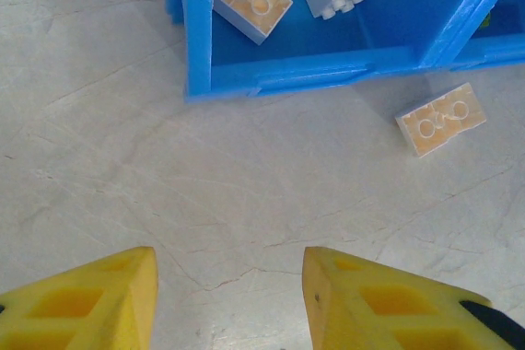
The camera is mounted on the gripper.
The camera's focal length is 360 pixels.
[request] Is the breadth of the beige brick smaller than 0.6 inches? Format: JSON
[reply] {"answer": false}
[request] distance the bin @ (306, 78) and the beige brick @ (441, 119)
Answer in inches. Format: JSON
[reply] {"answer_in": 5}
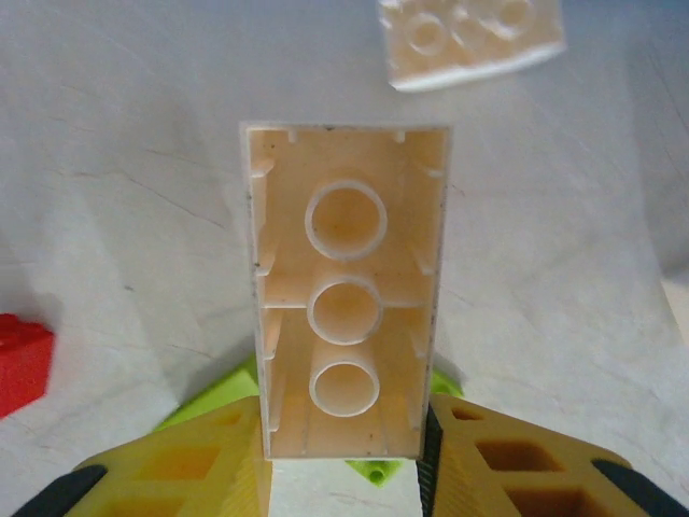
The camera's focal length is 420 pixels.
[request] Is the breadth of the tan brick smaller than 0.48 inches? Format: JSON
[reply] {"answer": false}
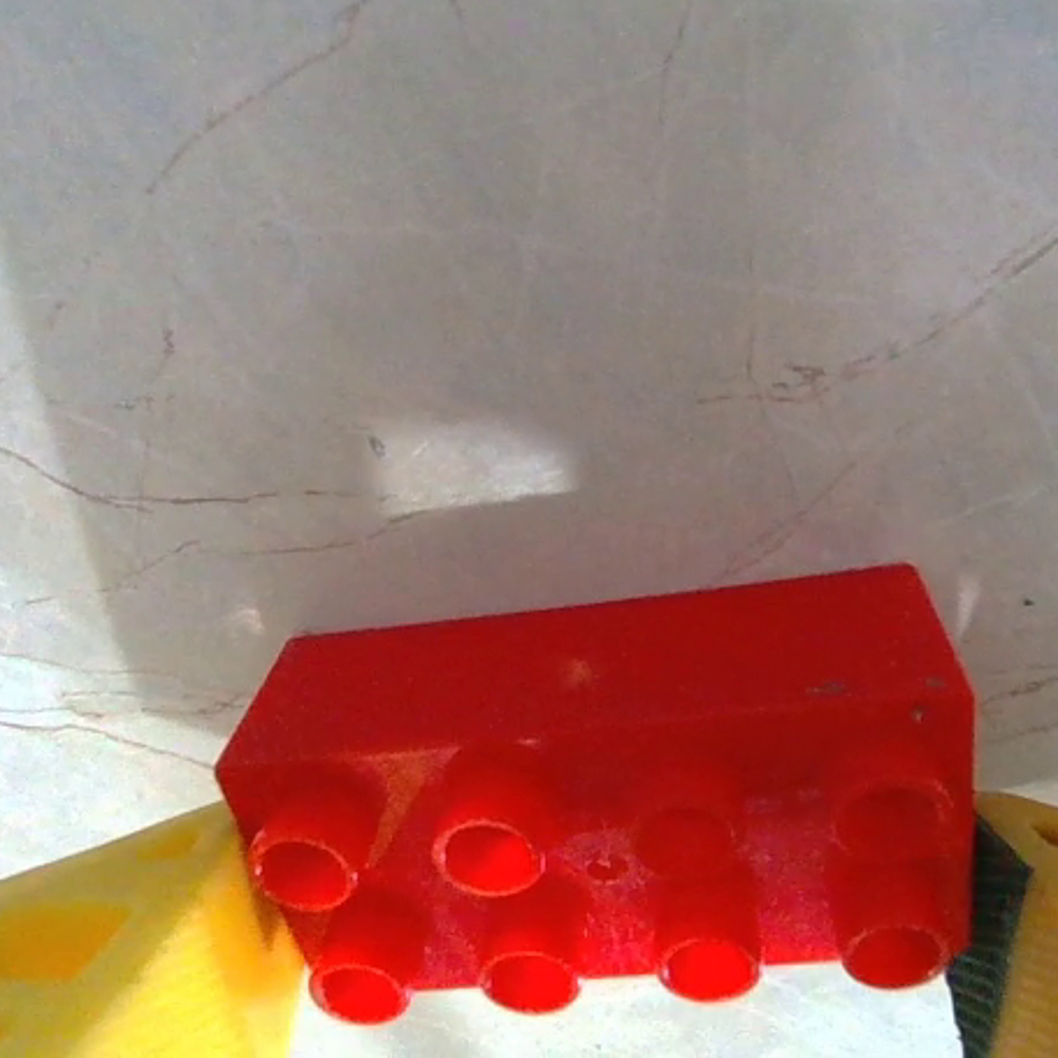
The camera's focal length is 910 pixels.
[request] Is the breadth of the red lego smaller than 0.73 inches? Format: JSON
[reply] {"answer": false}
